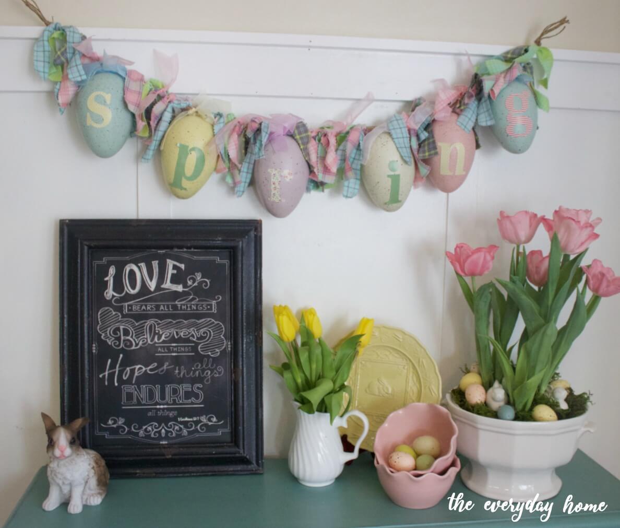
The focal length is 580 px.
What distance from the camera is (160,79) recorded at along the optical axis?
40.9 inches

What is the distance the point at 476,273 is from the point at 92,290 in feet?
2.27

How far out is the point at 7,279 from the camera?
108 cm

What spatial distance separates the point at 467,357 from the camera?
3.84 ft

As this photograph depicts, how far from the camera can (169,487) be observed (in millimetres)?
1011

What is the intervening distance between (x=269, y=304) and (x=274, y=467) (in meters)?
0.31

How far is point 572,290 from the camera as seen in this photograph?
1.02 meters

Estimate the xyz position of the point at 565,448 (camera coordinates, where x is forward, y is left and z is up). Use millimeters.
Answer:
(960, -425, -307)

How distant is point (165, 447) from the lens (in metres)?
1.07

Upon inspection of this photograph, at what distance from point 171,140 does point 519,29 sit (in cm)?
70

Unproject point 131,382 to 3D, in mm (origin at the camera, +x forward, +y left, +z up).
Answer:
(1071, 331, -219)

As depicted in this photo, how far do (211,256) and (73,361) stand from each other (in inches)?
12.4

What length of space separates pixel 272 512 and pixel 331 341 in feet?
1.12

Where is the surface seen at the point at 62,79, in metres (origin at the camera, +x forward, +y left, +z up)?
(1.01, 0.43, 0.32)

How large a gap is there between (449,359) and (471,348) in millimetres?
50

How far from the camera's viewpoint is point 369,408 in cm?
111

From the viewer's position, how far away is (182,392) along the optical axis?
1.08m

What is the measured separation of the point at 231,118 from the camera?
103 cm
